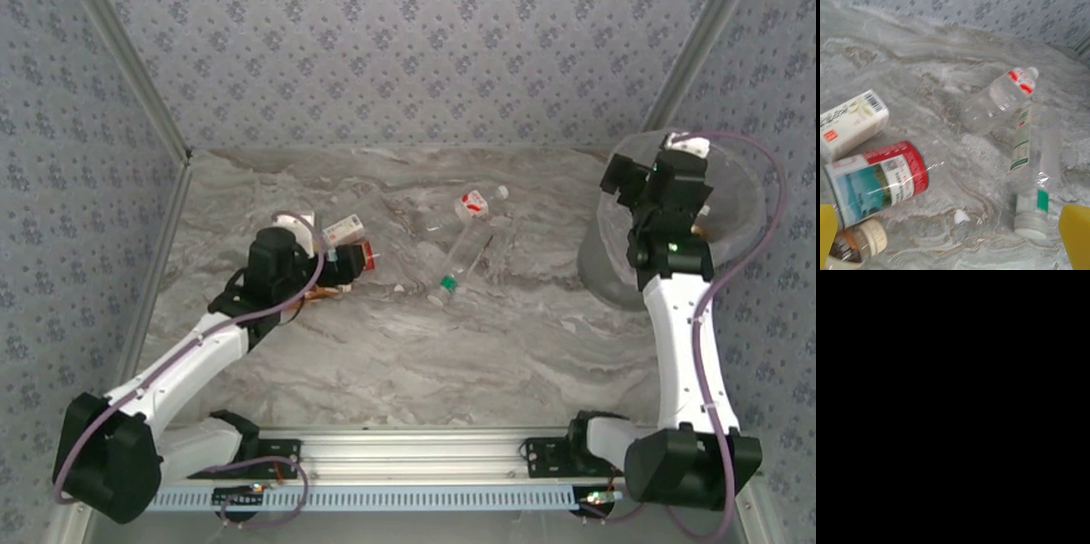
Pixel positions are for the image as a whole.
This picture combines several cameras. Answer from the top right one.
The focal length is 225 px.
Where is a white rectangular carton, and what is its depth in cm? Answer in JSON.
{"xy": [847, 124], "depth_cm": 23.9}
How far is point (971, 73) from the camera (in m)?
0.449
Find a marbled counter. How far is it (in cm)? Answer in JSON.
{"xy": [930, 52], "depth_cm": 43.4}
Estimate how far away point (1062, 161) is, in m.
0.419
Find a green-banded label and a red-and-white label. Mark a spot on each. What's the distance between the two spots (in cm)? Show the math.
Green-banded label: at (1020, 147), depth ~ 33.7 cm
Red-and-white label: at (1020, 81), depth ~ 39.2 cm
Offset across the image ~ 11.3 cm
Depth offset = 39.2 - 33.7 = 5.5 cm
Total distance = sqrt(offset across the image**2 + depth offset**2) = sqrt(11.3**2 + 5.5**2) = 12.6 cm
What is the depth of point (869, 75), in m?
0.347
